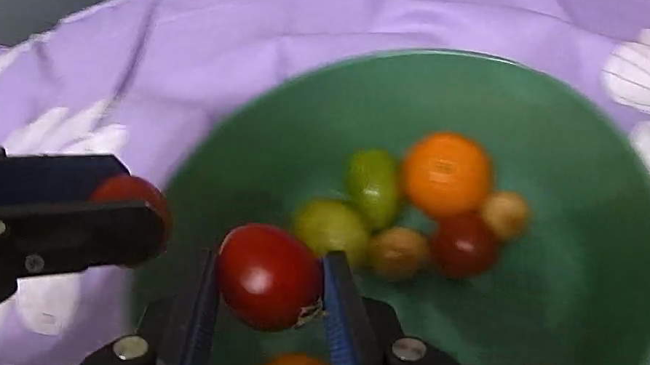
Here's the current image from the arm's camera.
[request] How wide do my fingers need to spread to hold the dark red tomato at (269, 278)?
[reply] roughly 2.8 cm
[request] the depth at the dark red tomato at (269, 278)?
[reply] roughly 10.7 cm
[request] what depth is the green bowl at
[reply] roughly 15.7 cm
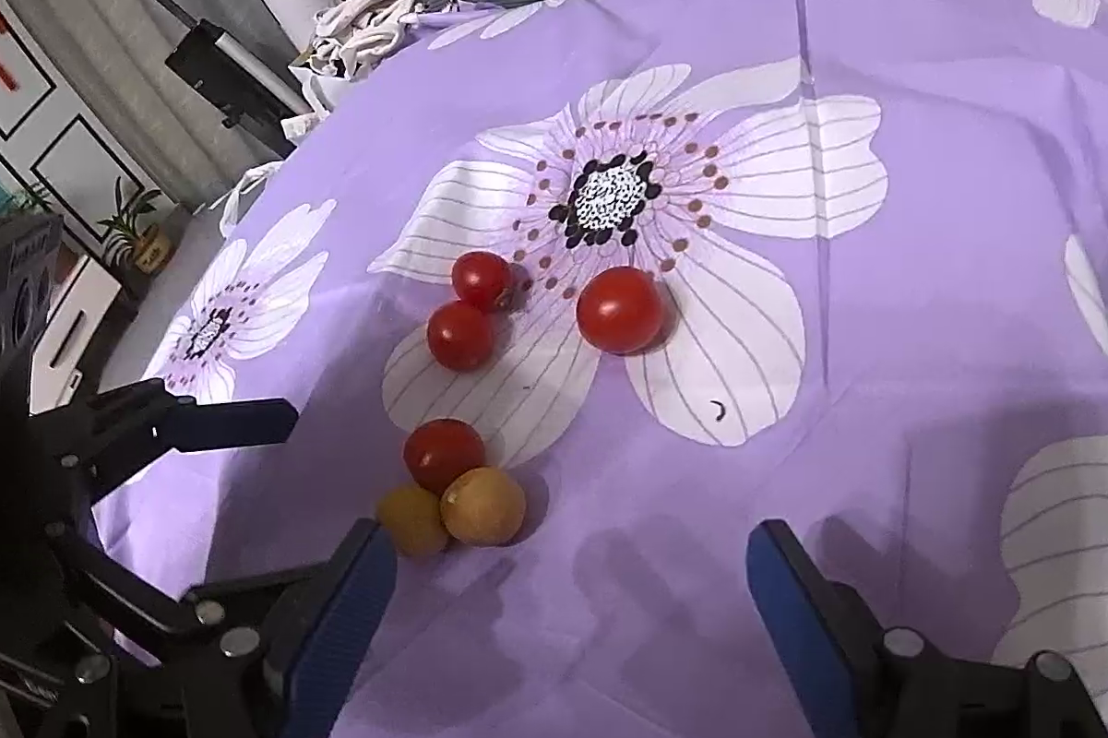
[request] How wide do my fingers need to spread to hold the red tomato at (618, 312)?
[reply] roughly 3.1 cm
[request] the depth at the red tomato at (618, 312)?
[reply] roughly 19.5 cm
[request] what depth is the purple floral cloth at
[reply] roughly 18.1 cm
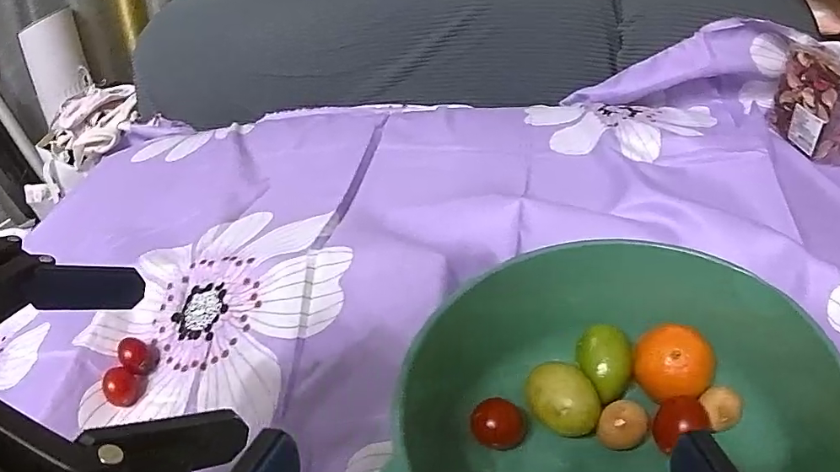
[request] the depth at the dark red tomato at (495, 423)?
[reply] roughly 25.9 cm
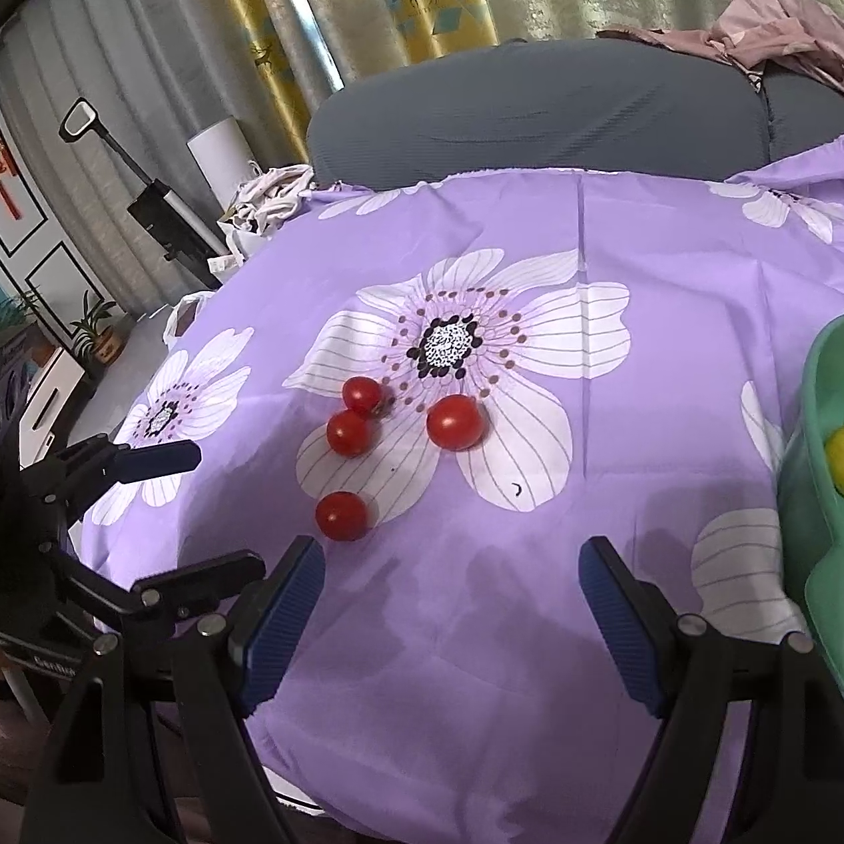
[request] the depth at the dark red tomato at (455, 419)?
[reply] roughly 22.3 cm
